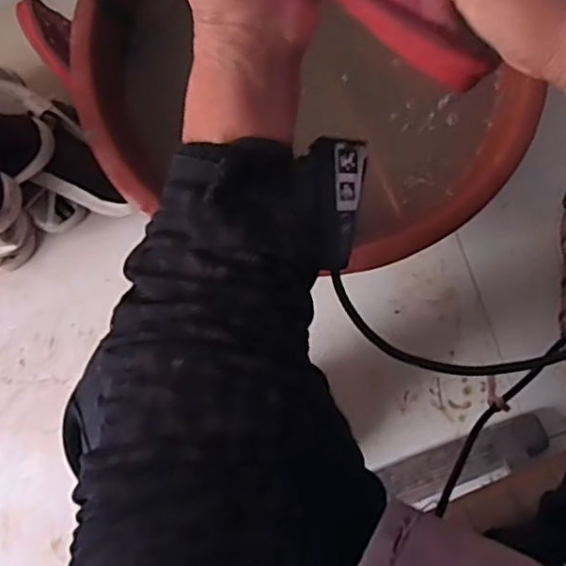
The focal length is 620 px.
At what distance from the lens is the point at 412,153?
0.70 meters

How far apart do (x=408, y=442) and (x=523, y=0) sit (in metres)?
0.59

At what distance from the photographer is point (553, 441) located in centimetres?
73.8

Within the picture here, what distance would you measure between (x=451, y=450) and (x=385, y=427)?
0.257ft

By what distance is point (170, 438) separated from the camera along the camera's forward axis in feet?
0.85

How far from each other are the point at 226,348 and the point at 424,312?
1.782 feet

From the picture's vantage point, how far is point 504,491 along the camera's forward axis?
1.749ft

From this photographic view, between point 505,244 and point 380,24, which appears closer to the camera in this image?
point 380,24

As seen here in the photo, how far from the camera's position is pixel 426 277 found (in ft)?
2.53

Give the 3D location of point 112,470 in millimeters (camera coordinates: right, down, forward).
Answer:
(-65, 70, 264)

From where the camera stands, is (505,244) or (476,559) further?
(505,244)

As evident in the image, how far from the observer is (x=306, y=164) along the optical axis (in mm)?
315

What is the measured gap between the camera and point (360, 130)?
0.72m

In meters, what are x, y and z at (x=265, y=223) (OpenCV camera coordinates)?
(-0.007, -0.029, 0.277)

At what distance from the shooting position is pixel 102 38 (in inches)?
26.22

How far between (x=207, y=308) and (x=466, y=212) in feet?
1.42

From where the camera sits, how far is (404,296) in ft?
2.55

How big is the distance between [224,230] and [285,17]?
0.12m

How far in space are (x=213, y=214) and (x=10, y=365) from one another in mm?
594

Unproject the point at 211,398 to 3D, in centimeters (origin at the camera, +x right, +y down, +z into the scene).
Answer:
(-2.8, 4.4, 26.6)
